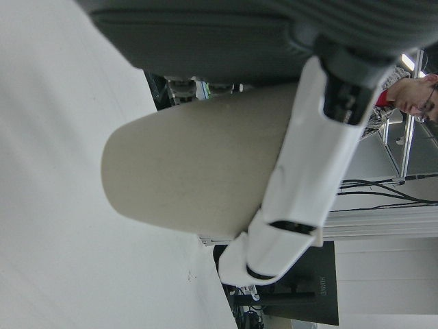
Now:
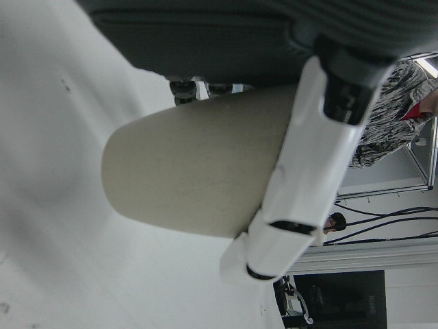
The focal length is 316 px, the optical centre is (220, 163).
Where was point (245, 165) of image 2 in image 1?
moved
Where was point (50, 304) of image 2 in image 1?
out of view
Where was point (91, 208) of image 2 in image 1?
out of view
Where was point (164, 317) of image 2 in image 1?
[13, 242]
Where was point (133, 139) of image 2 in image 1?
moved
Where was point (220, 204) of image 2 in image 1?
moved
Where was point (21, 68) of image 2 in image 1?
out of view
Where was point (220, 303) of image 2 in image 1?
[119, 252]
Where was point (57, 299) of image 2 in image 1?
out of view
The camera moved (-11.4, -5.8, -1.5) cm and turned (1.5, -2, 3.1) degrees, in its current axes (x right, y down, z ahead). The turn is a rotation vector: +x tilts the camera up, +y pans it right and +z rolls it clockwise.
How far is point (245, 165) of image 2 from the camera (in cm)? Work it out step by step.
In image 1: it moved, so can't triangulate
Estimated depth ≈ 10.5 cm
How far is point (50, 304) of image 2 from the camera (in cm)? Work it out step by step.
In image 1: out of view, so can't triangulate
Estimated depth ≈ 17.9 cm
